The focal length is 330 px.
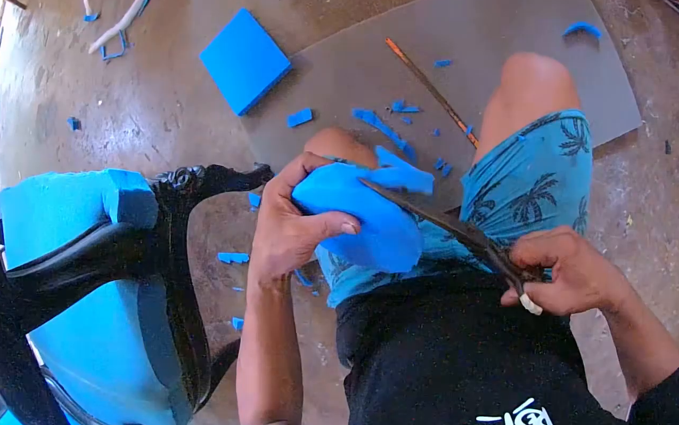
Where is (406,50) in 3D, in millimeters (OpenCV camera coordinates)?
(140, -346, 627)

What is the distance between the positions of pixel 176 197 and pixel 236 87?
395 mm

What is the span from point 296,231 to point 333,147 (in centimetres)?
33.8

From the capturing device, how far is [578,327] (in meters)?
0.641

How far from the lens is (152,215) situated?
36.3cm

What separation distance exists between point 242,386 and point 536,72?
0.526m

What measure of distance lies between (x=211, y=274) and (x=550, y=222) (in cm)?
83.6

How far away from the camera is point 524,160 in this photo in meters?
0.357

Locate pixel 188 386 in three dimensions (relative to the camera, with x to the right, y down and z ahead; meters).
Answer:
(-0.243, 0.276, 0.425)

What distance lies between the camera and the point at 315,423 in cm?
92.5

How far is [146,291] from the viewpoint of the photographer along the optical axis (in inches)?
13.47

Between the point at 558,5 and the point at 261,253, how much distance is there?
818 mm

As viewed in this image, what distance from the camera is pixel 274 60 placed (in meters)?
0.678

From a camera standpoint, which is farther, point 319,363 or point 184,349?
point 319,363

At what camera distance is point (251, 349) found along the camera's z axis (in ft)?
1.076

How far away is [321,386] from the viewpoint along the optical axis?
2.901ft

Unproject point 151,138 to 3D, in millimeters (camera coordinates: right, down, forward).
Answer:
(-563, -210, 837)

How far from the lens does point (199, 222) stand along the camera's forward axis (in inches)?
32.81

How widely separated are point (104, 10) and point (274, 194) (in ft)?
4.123
